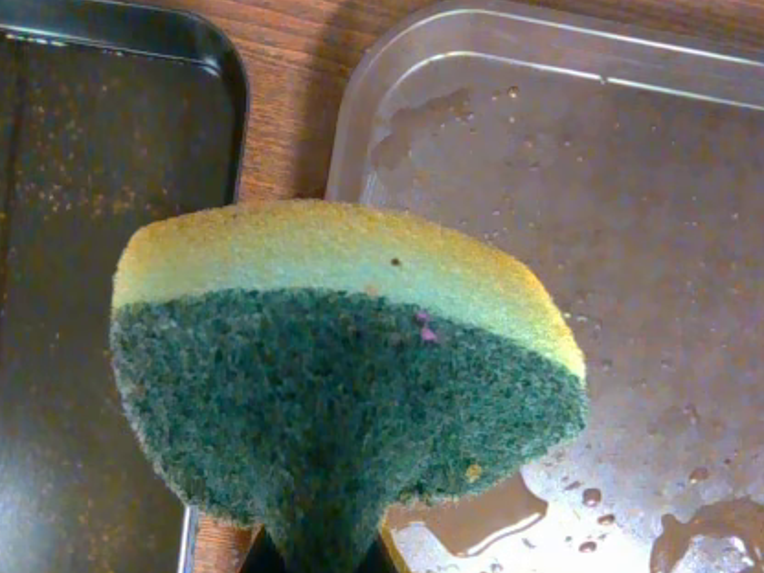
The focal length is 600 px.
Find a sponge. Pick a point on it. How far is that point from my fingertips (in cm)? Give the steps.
Where the fingertips would meet: at (319, 537), depth ≈ 9.5 cm
Sponge: at (342, 399), depth ≈ 7.1 cm
Forward = object depth - fingertip depth = 7.1 - 9.5 = -2.4 cm
Right of the fingertips ≈ 0.3 cm
Down from the fingertips ≈ -2.5 cm
Total distance = √(forward² + right² + down²) = √((-2.4)² + 0.3² + (-2.5)²) = 3.5 cm
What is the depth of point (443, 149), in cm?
22.9
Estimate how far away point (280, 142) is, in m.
0.23
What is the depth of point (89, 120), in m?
0.23
